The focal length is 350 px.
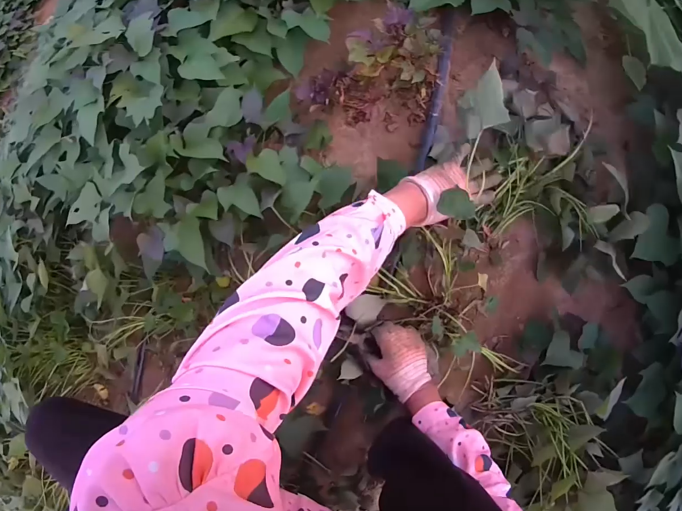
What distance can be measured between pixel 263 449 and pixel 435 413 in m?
0.378

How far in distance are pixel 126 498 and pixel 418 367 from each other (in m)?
0.502

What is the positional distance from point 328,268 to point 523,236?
1.576 feet

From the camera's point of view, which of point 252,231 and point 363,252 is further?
point 252,231

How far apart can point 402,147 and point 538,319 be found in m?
0.425

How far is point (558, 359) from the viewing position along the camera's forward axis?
47.9 centimetres

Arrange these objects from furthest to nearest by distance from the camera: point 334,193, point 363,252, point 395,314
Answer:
point 395,314
point 334,193
point 363,252

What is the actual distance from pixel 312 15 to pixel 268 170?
0.321 meters

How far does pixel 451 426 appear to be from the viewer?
18.00 inches

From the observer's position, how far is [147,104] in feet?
1.536

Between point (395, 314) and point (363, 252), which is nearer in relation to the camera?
point (363, 252)

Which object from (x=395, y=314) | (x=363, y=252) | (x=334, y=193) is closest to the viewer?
(x=363, y=252)

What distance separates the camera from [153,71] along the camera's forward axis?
470mm

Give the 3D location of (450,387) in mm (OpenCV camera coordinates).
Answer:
(218, 238, 605)

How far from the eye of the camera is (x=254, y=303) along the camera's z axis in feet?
0.868

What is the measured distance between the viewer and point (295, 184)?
0.491m

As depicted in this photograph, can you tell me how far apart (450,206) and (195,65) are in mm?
463

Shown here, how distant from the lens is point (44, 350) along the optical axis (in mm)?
581

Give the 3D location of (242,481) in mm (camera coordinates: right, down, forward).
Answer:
(-46, 120, 152)

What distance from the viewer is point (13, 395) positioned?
47.2 cm

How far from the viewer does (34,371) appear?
0.558 m

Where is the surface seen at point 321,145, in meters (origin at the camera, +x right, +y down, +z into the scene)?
(-0.029, -0.200, 0.613)
